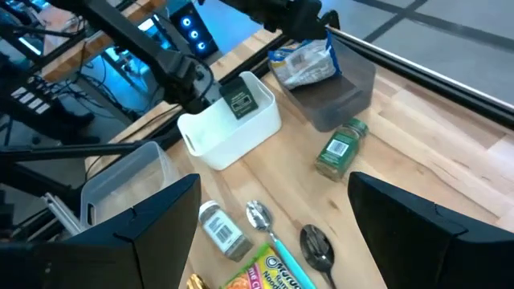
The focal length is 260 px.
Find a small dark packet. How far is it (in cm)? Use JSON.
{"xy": [234, 91], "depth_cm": 55.7}
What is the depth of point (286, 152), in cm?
51.9
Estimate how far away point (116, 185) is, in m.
0.610
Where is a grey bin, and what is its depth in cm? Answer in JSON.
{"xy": [331, 109], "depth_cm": 45.6}
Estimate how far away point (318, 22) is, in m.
0.414
